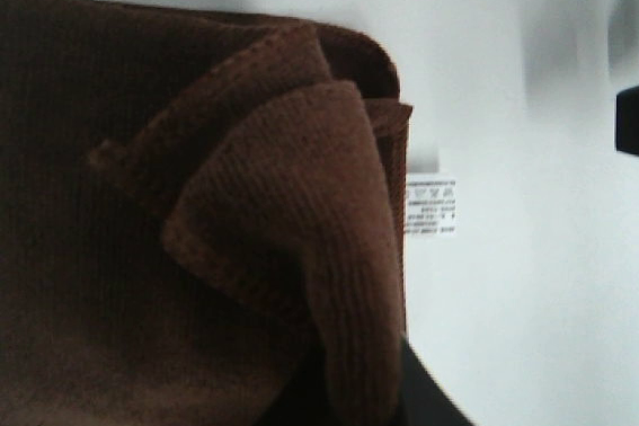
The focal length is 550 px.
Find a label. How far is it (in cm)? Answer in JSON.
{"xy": [429, 191], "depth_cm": 22.6}
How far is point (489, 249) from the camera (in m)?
0.250
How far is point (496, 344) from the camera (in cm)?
26.2
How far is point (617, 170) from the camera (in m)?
0.282
